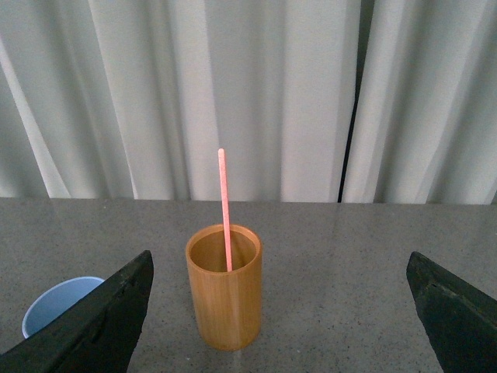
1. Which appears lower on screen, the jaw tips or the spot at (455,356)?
The spot at (455,356) is lower in the shot.
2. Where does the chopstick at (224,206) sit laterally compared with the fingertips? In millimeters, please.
Approximately 37 mm to the left.
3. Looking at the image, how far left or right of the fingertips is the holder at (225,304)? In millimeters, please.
32 mm to the left, roughly.
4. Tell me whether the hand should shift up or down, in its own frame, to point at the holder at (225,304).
Move the gripper down.
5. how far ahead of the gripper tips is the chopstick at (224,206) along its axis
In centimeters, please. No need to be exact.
That'd be 22 cm.
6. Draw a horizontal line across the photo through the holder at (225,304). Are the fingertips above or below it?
The fingertips appear above the holder at (225,304) in the photo.
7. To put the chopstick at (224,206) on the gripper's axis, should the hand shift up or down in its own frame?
The gripper should go down.
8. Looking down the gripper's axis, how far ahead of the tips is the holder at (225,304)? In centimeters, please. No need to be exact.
Around 14 cm to go.
